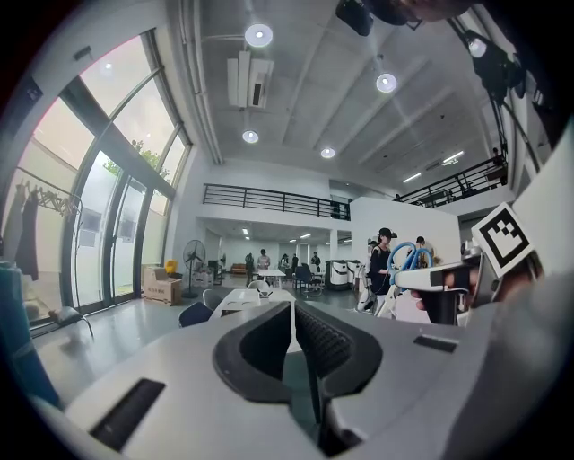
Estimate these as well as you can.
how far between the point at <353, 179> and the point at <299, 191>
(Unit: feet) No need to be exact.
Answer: 10 feet
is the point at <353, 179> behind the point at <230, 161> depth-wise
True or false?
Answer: True
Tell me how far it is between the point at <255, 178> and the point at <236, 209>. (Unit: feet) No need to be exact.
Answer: 5 feet
